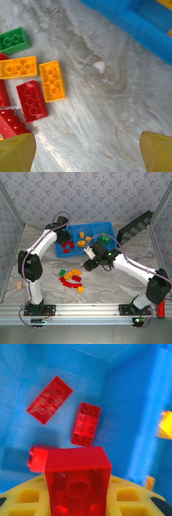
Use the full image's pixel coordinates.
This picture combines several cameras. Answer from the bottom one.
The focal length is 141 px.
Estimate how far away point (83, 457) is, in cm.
6.7
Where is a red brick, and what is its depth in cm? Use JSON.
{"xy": [79, 466], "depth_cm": 6.1}
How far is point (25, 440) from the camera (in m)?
0.21
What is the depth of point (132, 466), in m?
0.13
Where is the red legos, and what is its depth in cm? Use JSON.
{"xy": [86, 424], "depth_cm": 20.9}
